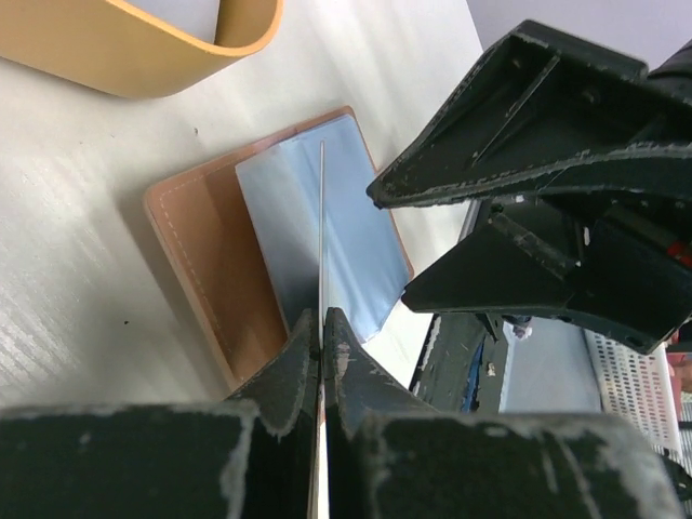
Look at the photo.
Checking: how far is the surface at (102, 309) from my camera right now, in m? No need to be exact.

0.12 meters

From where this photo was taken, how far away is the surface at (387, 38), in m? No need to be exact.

0.32 meters

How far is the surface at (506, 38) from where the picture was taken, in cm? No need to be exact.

17 centimeters

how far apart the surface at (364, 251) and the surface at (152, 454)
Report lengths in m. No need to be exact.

0.19 meters

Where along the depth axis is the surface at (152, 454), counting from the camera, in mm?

31 millimeters

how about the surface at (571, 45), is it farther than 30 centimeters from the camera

Nope

